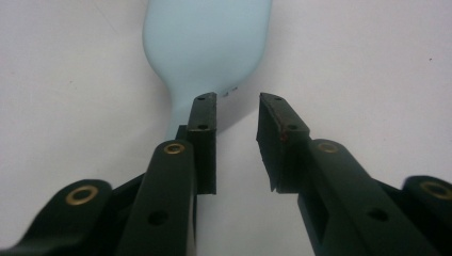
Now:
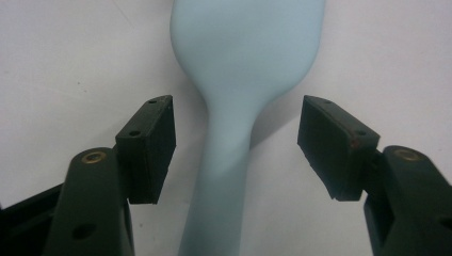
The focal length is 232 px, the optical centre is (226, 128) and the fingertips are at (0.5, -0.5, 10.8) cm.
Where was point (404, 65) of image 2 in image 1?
[352, 66]
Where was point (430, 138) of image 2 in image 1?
[375, 129]
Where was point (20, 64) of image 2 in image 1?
[24, 66]
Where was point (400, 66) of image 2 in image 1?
[348, 67]
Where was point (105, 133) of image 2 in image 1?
[91, 125]
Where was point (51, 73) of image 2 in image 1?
[49, 73]
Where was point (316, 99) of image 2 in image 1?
[268, 96]
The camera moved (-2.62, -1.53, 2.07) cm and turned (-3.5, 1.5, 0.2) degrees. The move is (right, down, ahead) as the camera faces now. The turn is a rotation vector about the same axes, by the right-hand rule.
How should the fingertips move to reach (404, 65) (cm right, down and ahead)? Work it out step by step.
In image 1: (352, 66)
Lens distortion: small
Without the rotation = (352, 66) rotated by (3.5, -1.5, -0.2) degrees = (346, 51)
Shift in x = 346 − 404 = -58 px
Pixels from centre = 346 − 226 = 120 px
Depth = (focal length × move right − pixels from centre × move ahead) / shift = (232 × (-2.62) − 120 × 2.07) / (-58) = (-607.84 − 248.4) / (-58) = -856.24 / (-58) = 14.8 cm
Right of the camera = (x − centre x) × depth / focal length = (404 − 226) × 14.8 / 232 = 11.4 cm
Down from the camera = (y − centre y) × depth / focal length = (65 − 128) × 14.8 / 232 = -4.0 cm
From the fingertips = (right, down, depth) − fingertips = (11.4, -4.0, 14.8) − (0.5, -0.5, 10.8) = (10.9, -3.5, 4.0) cm
If I closed now, would that point be between the fingertips? no
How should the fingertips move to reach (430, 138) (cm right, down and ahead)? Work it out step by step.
In image 1: (375, 129)
Lens distortion: small
Without the rotation = (375, 129) rotated by (3.5, -1.5, -0.2) degrees = (367, 114)
Shift in x = 367 − 430 = -63 px
Pixels from centre = 367 − 226 = 141 px
Depth = (focal length × move right − pixels from centre × move ahead) / shift = (232 × (-2.62) − 141 × 2.07) / (-63) = (-607.84 − 291.87) / (-63) = -899.71 / (-63) = 14.3 cm
Right of the camera = (x − centre x) × depth / focal length = (430 − 226) × 14.3 / 232 = 12.6 cm
Down from the camera = (y − centre y) × depth / focal length = (138 − 128) × 14.3 / 232 = 0.6 cm
From the fingertips = (right, down, depth) − fingertips = (12.6, 0.6, 14.3) − (0.5, -0.5, 10.8) = (12.1, 1.1, 3.5) cm
If I closed now, would that point be between the fingertips? no
